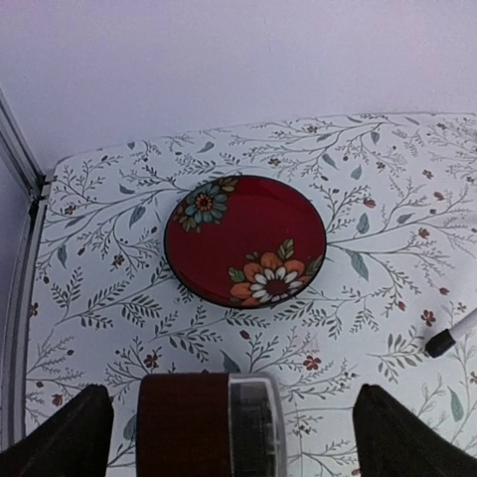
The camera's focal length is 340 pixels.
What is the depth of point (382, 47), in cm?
38.7
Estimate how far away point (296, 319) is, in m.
0.296
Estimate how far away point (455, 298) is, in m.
0.297
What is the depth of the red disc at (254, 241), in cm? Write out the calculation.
Actual span ≈ 15.6 cm
Opposite edges: (165, 241), (325, 241)
Span in pixels = 325 - 165 = 160 px
Distance from the camera = focal length × actual span / span in pixels = 340 × 15.6 / 160 = 33.1 cm
